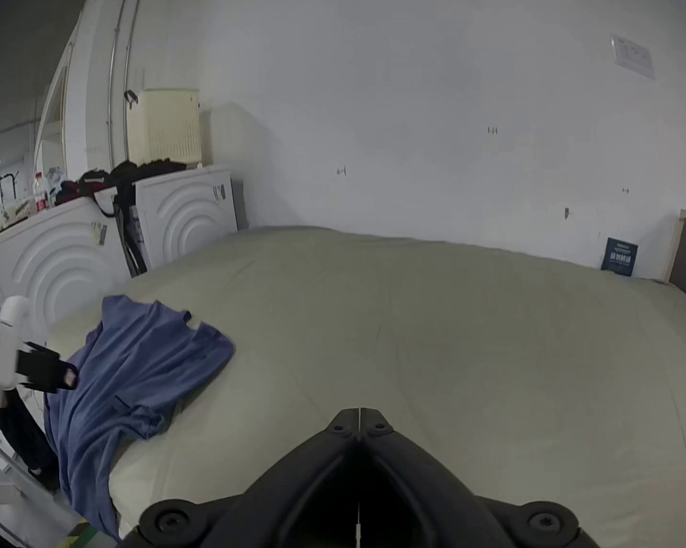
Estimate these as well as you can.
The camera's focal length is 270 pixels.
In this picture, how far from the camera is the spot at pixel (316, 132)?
The camera is 117.5 centimetres from the spot at pixel (316, 132).
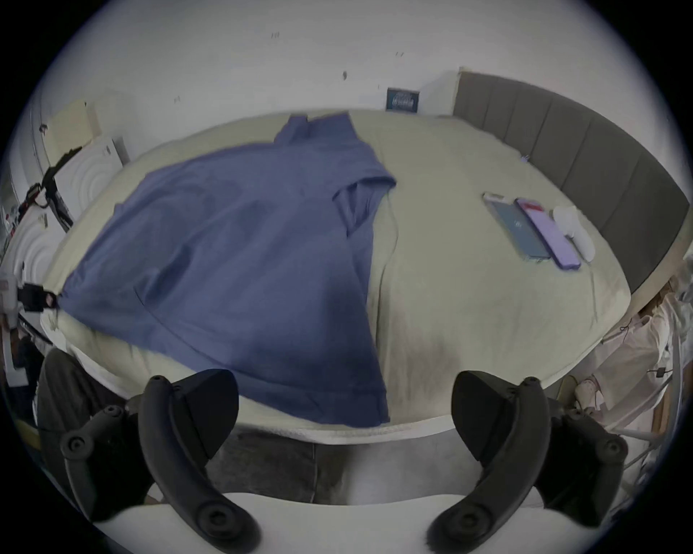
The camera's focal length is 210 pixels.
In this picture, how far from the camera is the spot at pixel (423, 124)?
The camera is 51.3 centimetres from the spot at pixel (423, 124).
